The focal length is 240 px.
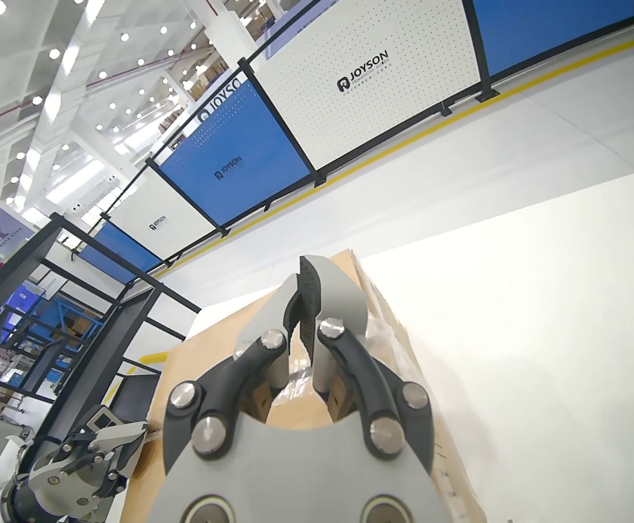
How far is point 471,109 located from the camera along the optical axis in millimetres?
1744

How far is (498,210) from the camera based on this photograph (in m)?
1.119

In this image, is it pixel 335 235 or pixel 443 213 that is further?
pixel 335 235

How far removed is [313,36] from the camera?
1.597m

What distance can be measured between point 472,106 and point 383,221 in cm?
128.0

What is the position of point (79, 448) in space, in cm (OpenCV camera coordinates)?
(-24.1, 19.9, 23.6)

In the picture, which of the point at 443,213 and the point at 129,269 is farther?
the point at 443,213

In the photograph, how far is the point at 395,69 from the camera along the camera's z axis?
5.425 feet

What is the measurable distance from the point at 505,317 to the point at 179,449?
35.8 centimetres

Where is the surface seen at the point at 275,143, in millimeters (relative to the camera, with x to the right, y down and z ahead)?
(-290, -1063, 2169)

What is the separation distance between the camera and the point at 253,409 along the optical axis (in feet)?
0.248

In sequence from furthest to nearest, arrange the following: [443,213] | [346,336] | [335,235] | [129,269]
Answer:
[335,235] → [443,213] → [129,269] → [346,336]

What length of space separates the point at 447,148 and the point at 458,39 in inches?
28.33

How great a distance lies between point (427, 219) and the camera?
134.4 centimetres

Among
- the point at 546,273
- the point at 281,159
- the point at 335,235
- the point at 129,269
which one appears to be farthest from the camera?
the point at 281,159

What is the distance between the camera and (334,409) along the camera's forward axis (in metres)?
0.085

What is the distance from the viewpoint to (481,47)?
4.752 ft

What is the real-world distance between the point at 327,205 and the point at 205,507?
2094mm

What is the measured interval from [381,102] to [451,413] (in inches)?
84.87

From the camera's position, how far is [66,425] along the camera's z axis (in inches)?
21.76

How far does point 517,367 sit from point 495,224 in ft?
0.730

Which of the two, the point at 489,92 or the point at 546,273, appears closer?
the point at 546,273

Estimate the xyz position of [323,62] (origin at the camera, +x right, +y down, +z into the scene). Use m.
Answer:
(0.122, -1.465, 1.700)
